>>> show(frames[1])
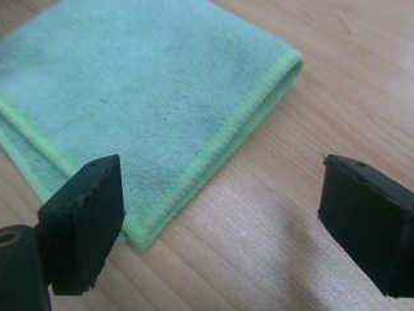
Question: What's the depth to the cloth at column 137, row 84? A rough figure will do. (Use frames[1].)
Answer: 13 centimeters

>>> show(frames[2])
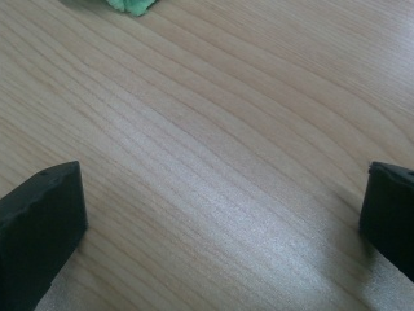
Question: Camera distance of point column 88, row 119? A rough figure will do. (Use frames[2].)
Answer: 11 centimeters

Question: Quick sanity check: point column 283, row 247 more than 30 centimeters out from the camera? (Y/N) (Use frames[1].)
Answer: N

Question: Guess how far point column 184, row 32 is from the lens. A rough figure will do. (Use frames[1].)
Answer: 14 centimeters

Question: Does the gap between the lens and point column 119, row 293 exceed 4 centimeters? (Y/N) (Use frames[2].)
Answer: Y

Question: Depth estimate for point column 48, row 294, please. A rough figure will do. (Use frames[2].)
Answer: 9 centimeters

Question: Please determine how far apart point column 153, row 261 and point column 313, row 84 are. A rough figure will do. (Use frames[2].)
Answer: 10 centimeters

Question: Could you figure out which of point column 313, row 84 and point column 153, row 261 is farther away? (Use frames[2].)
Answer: Point column 313, row 84

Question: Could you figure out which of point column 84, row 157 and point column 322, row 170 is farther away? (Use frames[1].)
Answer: Point column 322, row 170

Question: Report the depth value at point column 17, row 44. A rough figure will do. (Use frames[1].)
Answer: 14 centimeters

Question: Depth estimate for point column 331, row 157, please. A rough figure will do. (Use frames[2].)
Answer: 11 centimeters

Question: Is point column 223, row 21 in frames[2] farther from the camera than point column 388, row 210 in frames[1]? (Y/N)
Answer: Y

